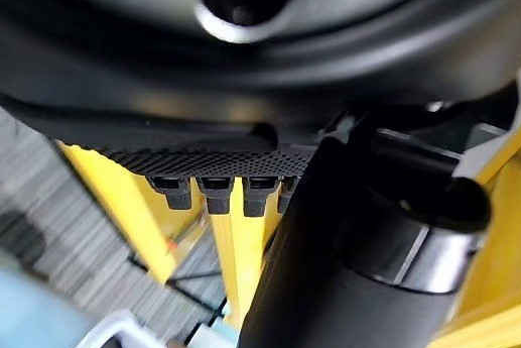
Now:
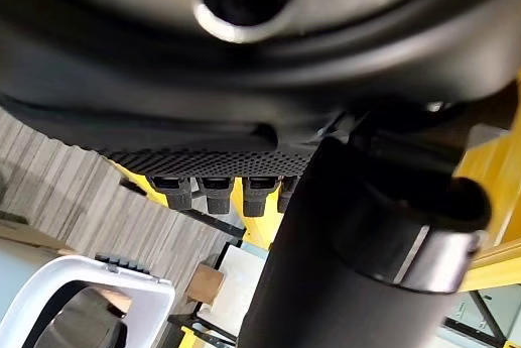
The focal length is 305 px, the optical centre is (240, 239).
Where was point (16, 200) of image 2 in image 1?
[47, 261]
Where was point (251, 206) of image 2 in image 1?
on the gripper
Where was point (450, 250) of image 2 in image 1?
on the gripper
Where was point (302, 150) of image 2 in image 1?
on the gripper
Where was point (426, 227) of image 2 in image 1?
on the gripper
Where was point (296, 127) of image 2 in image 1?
on the gripper
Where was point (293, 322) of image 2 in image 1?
on the gripper
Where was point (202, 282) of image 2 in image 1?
out of view
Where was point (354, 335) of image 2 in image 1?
on the gripper
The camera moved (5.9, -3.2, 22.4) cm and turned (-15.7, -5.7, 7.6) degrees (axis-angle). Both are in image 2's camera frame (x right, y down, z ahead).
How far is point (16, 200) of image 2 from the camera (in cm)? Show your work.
Same point in image 1: (47, 261)
Lens distortion: small
Without the rotation = (47, 261) rotated by (15.7, 5.7, -7.6) degrees = (85, 200)
Parallax in x = 85 - 16 = 69 px
Pixels from centre = 85 - 240 = -155 px
Depth = (focal length * move right - pixels from centre * move ahead) / parallax = (305 * 5.9 - (-155) * 22.4) / 69 = (1799.5 - (-3472)) / 69 = 5271.5 / 69 = 76.4 cm
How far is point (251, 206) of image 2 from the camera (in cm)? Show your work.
Same point in image 1: it moves with the camera, so can't triangulate
Depth by eye ~ 15.5 cm
